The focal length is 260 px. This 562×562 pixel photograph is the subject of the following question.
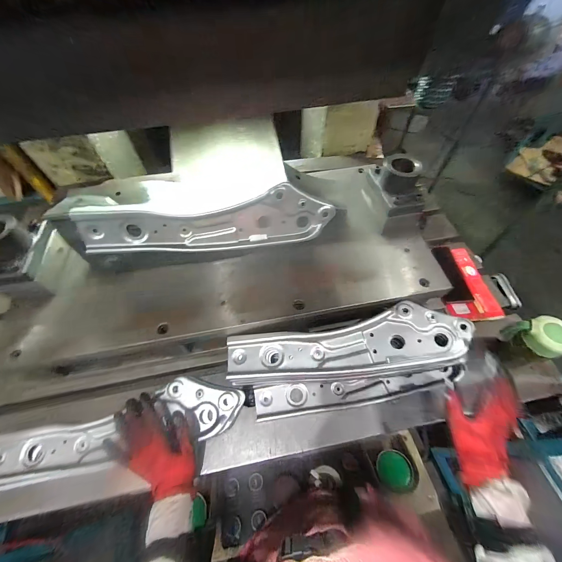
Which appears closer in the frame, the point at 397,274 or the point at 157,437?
the point at 157,437

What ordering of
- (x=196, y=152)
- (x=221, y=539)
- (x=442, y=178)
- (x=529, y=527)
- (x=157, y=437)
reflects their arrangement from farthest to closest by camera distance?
(x=442, y=178)
(x=196, y=152)
(x=221, y=539)
(x=157, y=437)
(x=529, y=527)

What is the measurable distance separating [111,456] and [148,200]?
46.4 centimetres

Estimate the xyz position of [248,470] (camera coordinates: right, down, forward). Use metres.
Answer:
(-0.070, 0.407, 0.563)

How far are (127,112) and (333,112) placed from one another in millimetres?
838

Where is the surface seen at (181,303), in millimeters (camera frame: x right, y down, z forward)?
(-222, 49, 583)

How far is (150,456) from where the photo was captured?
430mm

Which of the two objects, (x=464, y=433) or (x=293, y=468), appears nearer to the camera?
(x=464, y=433)

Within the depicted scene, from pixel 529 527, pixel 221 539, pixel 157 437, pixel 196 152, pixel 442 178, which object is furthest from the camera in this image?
pixel 442 178

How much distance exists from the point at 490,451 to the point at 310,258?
431 millimetres

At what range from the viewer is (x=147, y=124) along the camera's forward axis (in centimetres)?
105.4

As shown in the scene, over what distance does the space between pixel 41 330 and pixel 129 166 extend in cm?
69.2

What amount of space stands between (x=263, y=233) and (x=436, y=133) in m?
2.156

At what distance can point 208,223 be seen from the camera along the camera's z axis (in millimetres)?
474

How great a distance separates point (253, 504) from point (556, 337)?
64.1 cm

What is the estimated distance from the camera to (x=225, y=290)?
0.605 m

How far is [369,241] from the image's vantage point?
554 millimetres

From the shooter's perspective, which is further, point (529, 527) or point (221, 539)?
point (221, 539)

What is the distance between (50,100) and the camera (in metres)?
1.026

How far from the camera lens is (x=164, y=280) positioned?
567 mm

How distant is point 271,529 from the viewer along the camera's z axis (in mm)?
437

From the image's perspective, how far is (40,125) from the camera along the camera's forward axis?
3.521 feet

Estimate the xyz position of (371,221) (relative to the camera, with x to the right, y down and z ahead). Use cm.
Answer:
(19.4, -12.9, 56.3)
